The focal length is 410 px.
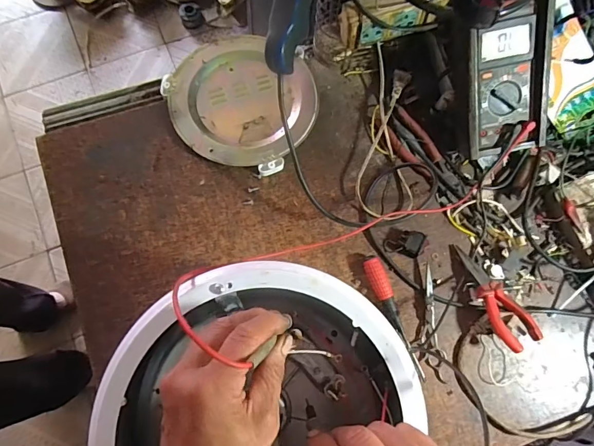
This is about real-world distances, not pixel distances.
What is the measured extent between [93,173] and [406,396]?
1.496 ft

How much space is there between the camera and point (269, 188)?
551 millimetres

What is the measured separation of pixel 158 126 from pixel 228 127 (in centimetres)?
9.4

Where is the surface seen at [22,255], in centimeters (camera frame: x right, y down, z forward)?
(-79.2, 9.4, 117.2)

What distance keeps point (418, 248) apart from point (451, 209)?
0.081 metres

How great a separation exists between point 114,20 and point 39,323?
1027 mm

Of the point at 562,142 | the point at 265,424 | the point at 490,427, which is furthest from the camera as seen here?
the point at 562,142

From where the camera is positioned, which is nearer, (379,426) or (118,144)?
(379,426)

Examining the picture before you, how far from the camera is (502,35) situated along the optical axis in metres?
0.495

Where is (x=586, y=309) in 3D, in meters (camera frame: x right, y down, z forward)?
(0.387, 0.116, 0.542)

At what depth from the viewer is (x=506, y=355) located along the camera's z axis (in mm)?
522

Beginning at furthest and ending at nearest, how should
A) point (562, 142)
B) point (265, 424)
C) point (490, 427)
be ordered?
1. point (562, 142)
2. point (490, 427)
3. point (265, 424)

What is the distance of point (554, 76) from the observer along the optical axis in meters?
0.544

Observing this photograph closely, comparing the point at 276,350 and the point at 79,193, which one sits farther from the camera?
the point at 79,193

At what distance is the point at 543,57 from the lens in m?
0.499

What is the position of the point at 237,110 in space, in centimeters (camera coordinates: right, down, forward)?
(-8.4, -15.8, 57.1)

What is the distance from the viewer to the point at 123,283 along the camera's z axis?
0.499 m

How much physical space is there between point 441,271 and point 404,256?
0.054 meters

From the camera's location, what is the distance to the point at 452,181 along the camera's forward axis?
0.561 m

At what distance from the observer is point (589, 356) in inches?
20.85

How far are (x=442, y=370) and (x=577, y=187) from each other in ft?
1.016

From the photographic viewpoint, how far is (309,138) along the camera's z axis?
1.880 feet
